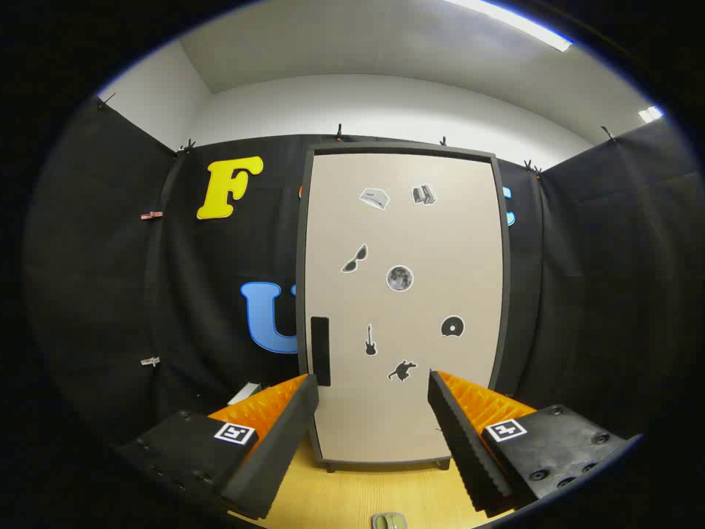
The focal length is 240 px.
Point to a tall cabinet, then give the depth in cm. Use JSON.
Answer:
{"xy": [403, 308], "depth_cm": 35.6}

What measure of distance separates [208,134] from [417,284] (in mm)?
1258

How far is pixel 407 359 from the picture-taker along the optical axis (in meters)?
0.350

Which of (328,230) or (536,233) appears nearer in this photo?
(328,230)

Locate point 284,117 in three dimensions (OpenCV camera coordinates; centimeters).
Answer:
(-33.5, -78.6, 89.8)

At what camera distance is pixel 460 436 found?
7.2 centimetres

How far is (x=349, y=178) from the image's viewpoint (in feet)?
1.223

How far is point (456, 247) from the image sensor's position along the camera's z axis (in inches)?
13.88

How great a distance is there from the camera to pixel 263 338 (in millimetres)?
803

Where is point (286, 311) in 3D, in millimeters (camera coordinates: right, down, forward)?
(-232, 187, 807)

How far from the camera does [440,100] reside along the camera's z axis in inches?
36.94

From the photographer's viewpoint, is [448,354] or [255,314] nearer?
[448,354]

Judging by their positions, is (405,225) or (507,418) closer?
(507,418)

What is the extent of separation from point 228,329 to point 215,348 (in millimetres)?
123

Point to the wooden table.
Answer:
(367, 488)

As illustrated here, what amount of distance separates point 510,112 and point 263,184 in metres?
1.454

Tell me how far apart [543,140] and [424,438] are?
1.741m

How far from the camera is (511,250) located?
92.4 centimetres

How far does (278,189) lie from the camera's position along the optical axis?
823 millimetres
